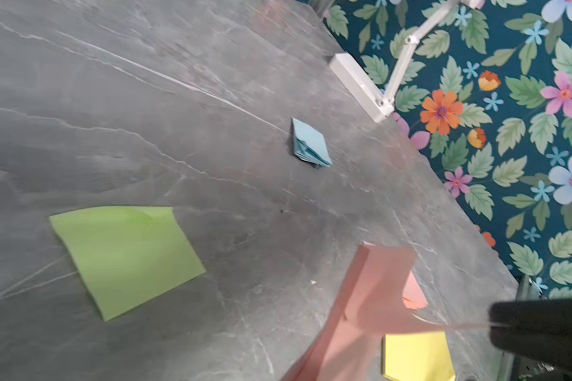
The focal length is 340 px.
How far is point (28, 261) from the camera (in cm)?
19.9
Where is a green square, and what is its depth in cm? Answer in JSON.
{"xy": [133, 253], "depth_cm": 23.8}
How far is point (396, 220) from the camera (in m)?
0.496
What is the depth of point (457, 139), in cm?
73.2
